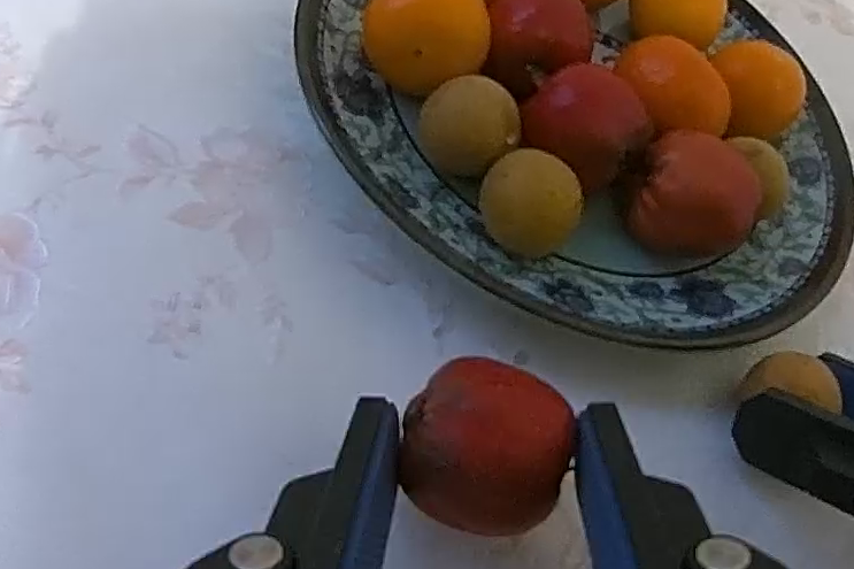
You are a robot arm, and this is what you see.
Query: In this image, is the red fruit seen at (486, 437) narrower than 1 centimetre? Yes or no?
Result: no
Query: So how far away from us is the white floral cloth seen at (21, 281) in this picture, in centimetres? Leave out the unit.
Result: 13.2
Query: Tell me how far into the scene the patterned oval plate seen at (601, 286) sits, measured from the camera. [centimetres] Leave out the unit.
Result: 16.8
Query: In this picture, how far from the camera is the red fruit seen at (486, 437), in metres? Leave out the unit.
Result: 0.109
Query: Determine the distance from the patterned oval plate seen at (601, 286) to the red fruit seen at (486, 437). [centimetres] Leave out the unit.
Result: 6.8
